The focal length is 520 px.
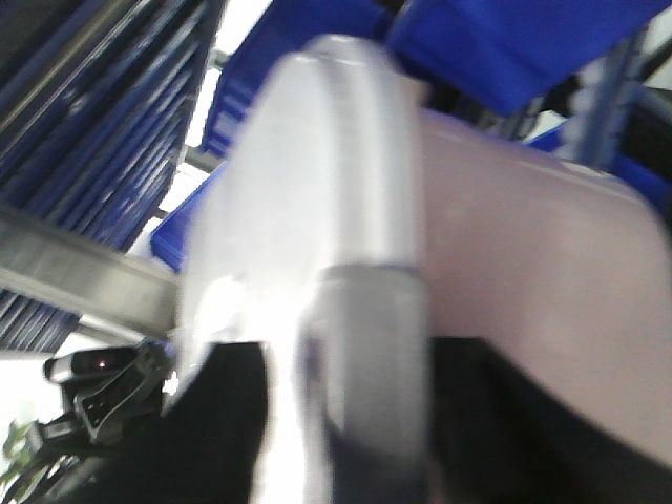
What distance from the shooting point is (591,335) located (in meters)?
0.14

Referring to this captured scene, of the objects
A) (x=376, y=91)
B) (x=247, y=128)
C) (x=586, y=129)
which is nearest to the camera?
(x=376, y=91)

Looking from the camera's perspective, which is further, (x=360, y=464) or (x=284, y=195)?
(x=284, y=195)

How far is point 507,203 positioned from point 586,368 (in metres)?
0.05

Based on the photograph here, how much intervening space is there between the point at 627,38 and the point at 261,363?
2.151 ft

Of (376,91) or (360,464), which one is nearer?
(360,464)

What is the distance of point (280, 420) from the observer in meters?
0.12

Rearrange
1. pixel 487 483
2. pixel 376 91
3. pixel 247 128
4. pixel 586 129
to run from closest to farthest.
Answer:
pixel 487 483 < pixel 376 91 < pixel 247 128 < pixel 586 129

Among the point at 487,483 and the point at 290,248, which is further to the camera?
the point at 290,248

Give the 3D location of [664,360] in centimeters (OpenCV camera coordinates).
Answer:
(9.1, 3.5, 14.5)

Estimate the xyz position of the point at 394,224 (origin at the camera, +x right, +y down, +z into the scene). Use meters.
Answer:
(0.013, -0.002, 0.110)

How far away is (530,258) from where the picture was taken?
0.450 feet

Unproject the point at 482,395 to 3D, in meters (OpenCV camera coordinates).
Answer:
(0.025, 0.027, 0.088)

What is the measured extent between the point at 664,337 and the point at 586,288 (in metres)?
0.03

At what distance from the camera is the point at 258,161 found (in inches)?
6.89

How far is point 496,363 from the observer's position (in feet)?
0.31

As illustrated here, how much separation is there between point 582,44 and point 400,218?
54.7 cm

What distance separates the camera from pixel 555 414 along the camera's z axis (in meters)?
0.08

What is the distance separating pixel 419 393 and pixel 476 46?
0.60 m

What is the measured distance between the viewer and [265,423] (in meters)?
0.10

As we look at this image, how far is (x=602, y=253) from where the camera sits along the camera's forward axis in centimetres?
14.2

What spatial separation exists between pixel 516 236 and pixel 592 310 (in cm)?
2.9

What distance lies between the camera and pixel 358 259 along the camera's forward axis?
0.351ft
